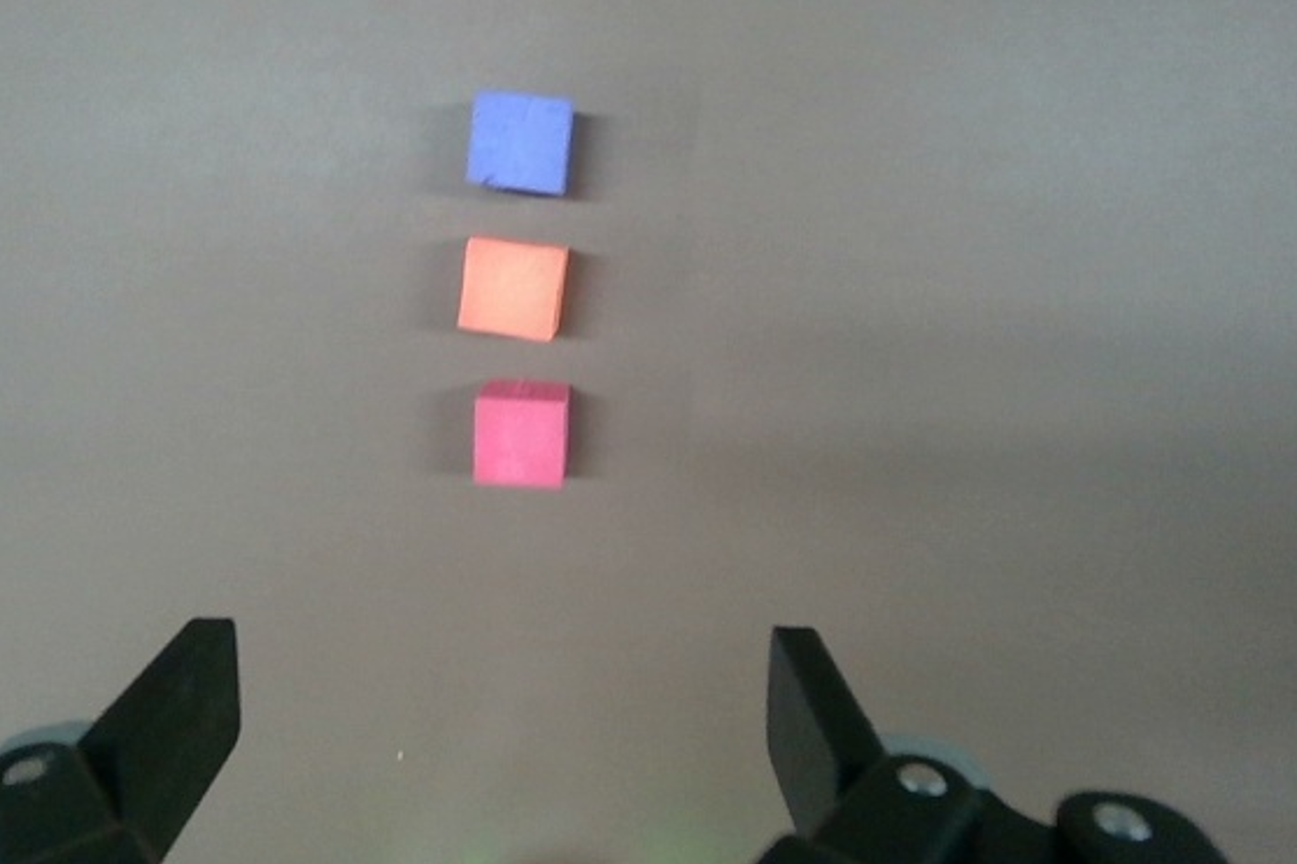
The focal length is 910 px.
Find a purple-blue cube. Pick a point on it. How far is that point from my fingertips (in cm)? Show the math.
Where the fingertips would meet: at (504, 677), depth ≈ 16.4 cm
Purple-blue cube: at (520, 129), depth ≈ 57.1 cm
Forward = object depth − fingertip depth = 57.1 − 16.4 = 40.7 cm
Right of the fingertips ≈ -1.6 cm
Down from the fingertips ≈ -19.3 cm
Straight-line distance = √(forward² + right² + down²) = √(40.7² + (-1.6)² + (-19.3)²) = 45.1 cm
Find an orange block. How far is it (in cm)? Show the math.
Pixel: (511, 278)
Opposite edges: (464, 281), (563, 295)
Apparent size = √((563 − 464)² + (295 − 281)²) = 100 px
True size ≈ 6.5 cm
Distance from the camera = focal length × true size / apparent size = 910 × 6.5 / 100 = 59.1 cm
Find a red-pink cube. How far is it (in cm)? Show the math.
Pixel: (520, 413)
Opposite edges: (477, 431), (567, 435)
Apparent size = √((567 − 477)² + (435 − 431)²) = 90 px
True size ≈ 6.0 cm
Distance from the camera = focal length × true size / apparent size = 910 × 6.0 / 90 = 60.7 cm
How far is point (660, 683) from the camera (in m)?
0.68
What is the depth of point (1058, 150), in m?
0.61
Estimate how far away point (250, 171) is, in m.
0.64
